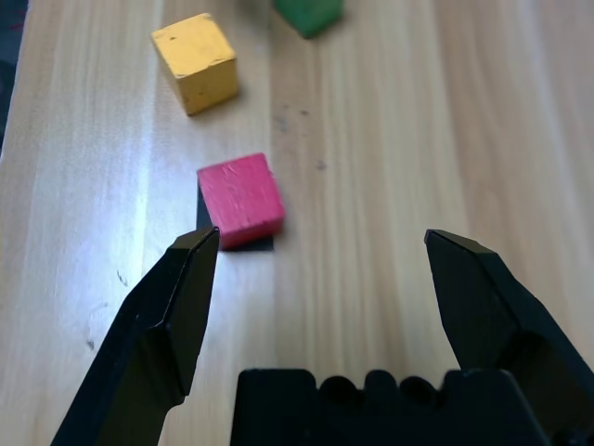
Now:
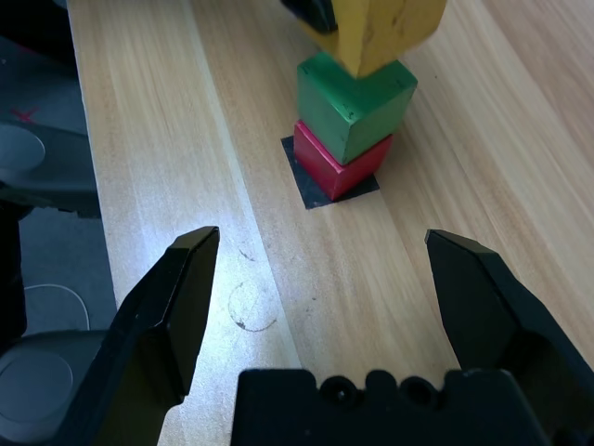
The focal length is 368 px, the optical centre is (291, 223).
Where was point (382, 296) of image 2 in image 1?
[235, 357]
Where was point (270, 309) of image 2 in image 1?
hidden
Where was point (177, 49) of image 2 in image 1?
[135, 43]
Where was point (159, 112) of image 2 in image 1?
[92, 104]
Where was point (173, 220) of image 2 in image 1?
[64, 220]
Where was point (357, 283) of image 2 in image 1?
[217, 337]
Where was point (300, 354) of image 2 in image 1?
hidden
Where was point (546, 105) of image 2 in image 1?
[466, 216]
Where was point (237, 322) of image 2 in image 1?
[88, 341]
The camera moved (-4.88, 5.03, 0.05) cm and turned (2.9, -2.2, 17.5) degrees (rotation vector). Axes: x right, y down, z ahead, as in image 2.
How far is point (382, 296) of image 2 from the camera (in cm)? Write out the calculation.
In image 1: (235, 357)
Lens distortion: small
Without the rotation = (235, 357) rotated by (-2.9, 2.2, -17.5) degrees = (295, 387)
Parallax in y = 387 - 296 = 91 px
Pixels from centre = 387 - 223 = 164 px
Depth = (focal length × move down - pixels from centre × move ahead) / parallax = (368 × 5.03 - 164 × 0.05) / 91 = (1851.04 - 8.2) / 91 = 1842.84 / 91 = 20.3 cm
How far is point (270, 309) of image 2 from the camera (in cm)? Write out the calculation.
In image 1: hidden, so can't triangulate
Depth ≈ 20.3 cm
